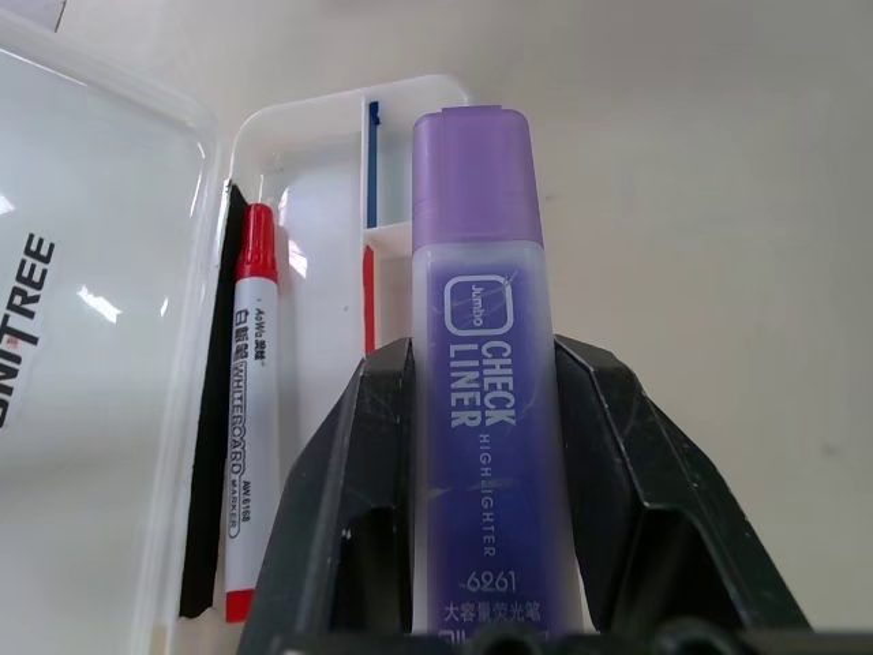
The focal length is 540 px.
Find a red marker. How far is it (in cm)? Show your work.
Pixel: (253, 426)
Edge pixels: (229, 412), (277, 412)
Size in pixels = 277 - 229 = 48 px
Real size ~ 1.3 cm
Depth = focal length * real size / size in pixels = 540 * 1.3 / 48 = 14.6 cm
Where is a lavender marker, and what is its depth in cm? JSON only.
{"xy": [495, 560], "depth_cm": 7.4}
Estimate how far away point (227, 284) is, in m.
0.169
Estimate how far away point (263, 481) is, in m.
0.144
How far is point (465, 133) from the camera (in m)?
0.103
